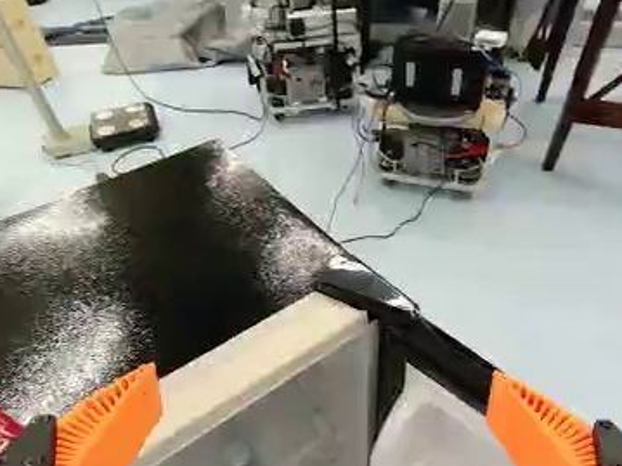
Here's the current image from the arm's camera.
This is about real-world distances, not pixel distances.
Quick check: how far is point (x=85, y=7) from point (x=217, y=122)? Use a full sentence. The vector from point (x=85, y=7) to point (x=217, y=122) has a length of 3.38 m.
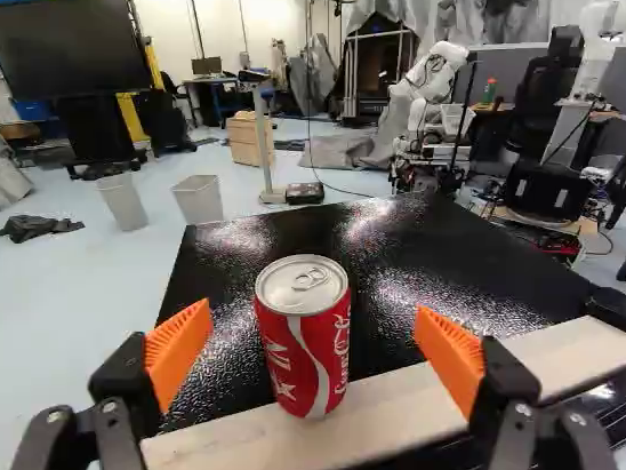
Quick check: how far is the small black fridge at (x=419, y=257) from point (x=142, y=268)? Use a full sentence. The vector from the small black fridge at (x=419, y=257) to point (x=142, y=268) has a length of 1.89 m.
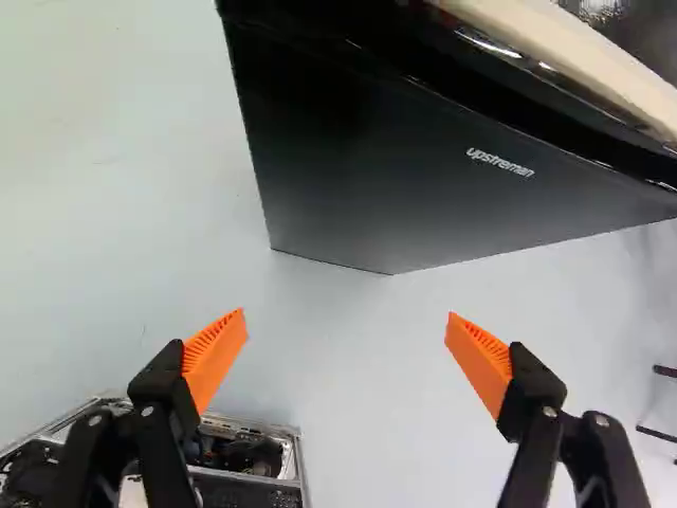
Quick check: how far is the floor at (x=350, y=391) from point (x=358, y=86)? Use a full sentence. The vector from the floor at (x=350, y=391) to point (x=358, y=86) has a length of 0.90 m.
